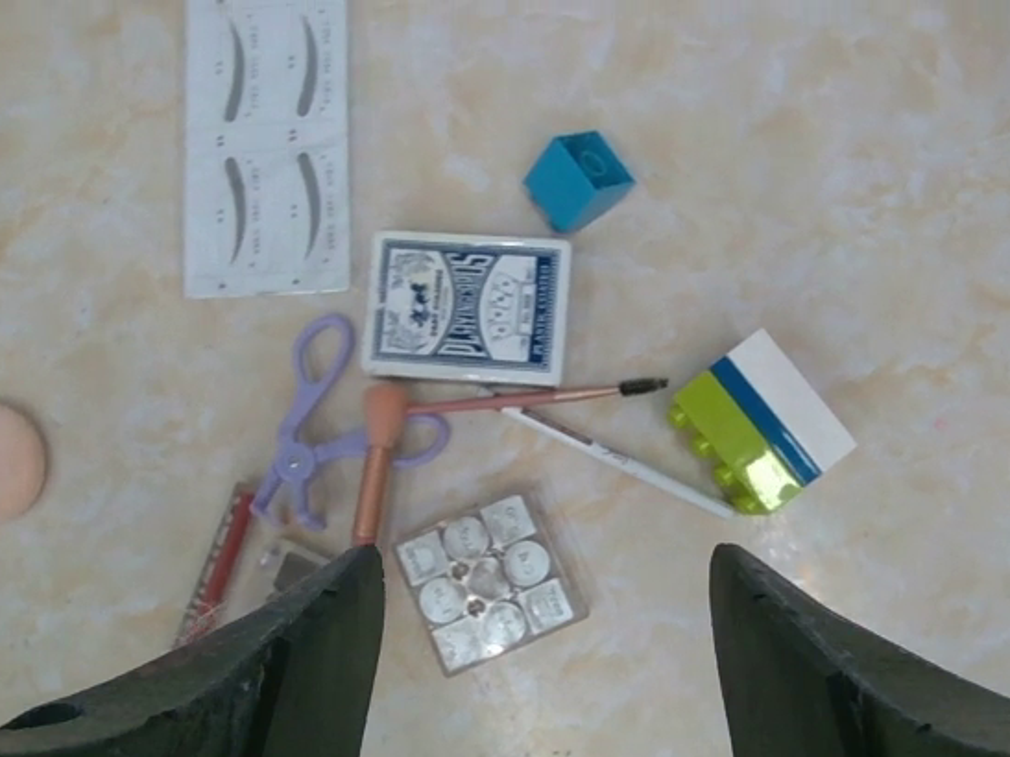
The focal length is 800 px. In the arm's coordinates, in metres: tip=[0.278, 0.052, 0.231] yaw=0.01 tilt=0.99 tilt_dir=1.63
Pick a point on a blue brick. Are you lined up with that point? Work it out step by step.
Blue brick: at (580, 180)
Going straight down, the gripper lands at: (593, 552)
Gap right in the image ≈ -0.003 m
Gap up in the image ≈ 0.160 m
Image right, in the arm's axes = (cos(yaw), sin(yaw)) = (cos(0.01), sin(0.01)) = (1.000, 0.010)
Image up, in the arm's axes = (-sin(yaw), cos(yaw)) = (-0.010, 1.000)
Move = gap right * image right + gap up * image up = -0.003 * (1.000, 0.010) + 0.160 * (-0.010, 1.000) = (-0.005, 0.160) m
Goal = tip + move = (0.278, 0.052) + (-0.005, 0.160) = (0.273, 0.212) m
Distance to move = sqrt((-0.005)^2 + 0.160^2) = 0.160 m
Lined up (within 0.02 m)? 0.160 >= 0.02, so no
